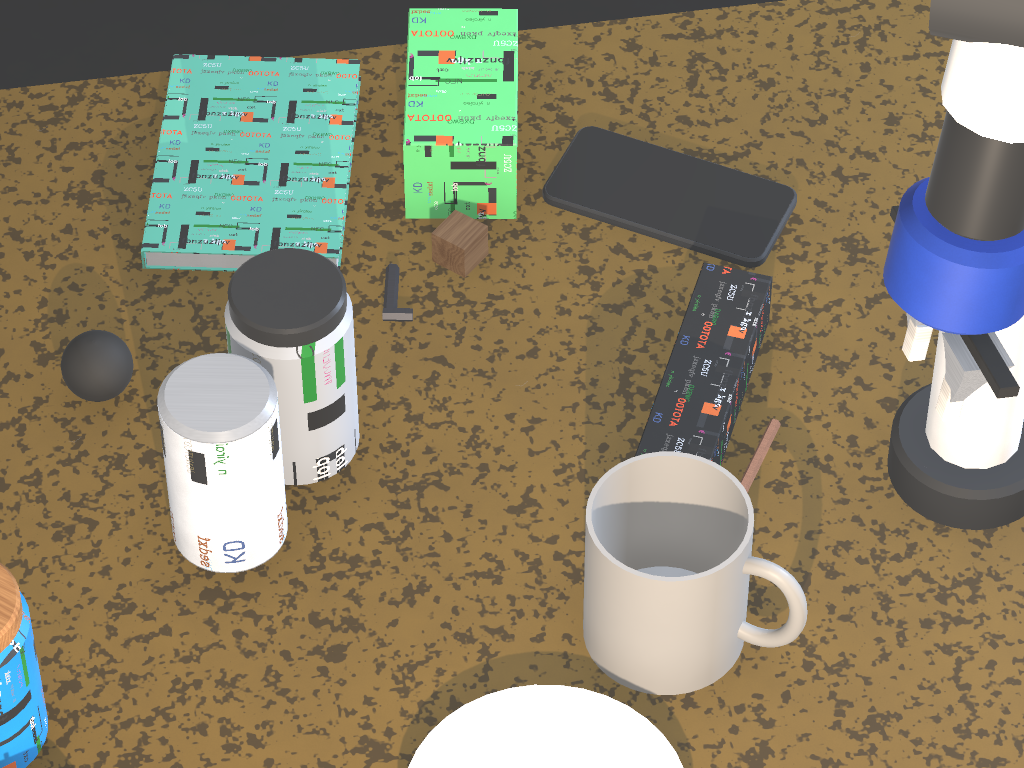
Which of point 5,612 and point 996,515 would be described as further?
point 996,515

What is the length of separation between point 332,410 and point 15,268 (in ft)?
0.899

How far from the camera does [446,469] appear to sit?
6.525ft

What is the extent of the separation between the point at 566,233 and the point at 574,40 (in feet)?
0.583

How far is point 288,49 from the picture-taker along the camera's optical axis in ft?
11.722

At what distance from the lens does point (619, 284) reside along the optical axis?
2.088 meters

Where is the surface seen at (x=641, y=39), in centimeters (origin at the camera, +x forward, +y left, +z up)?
(223.6, -8.5, 22.7)

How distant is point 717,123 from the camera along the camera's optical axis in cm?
218.3

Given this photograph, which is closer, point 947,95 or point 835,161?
point 947,95

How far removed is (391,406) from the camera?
6.633 feet

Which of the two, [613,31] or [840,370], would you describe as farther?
[613,31]

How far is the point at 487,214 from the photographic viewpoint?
2.122m

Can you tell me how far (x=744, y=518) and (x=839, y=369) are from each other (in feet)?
0.719

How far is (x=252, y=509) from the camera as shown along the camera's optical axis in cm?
189.7

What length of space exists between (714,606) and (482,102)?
42.0 centimetres

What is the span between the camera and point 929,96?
219.9 cm

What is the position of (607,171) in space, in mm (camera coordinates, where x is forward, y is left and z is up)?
(2142, -60, 134)
